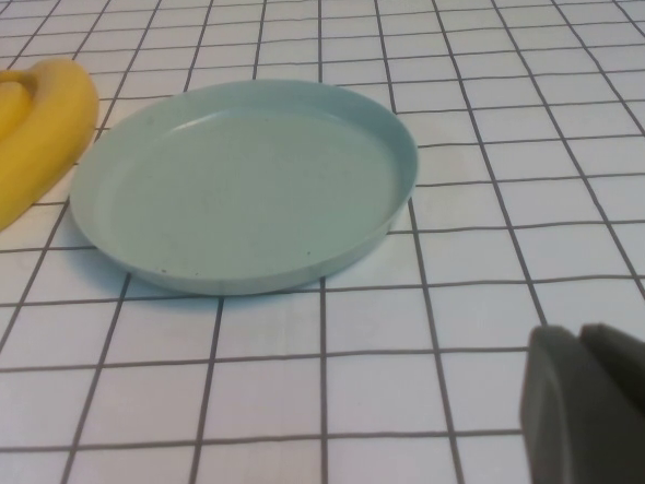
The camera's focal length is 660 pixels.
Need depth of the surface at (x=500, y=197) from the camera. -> Looks like 38.6 centimeters.
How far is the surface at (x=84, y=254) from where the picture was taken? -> 36.3 centimeters or so.
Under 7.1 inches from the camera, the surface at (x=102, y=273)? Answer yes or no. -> no
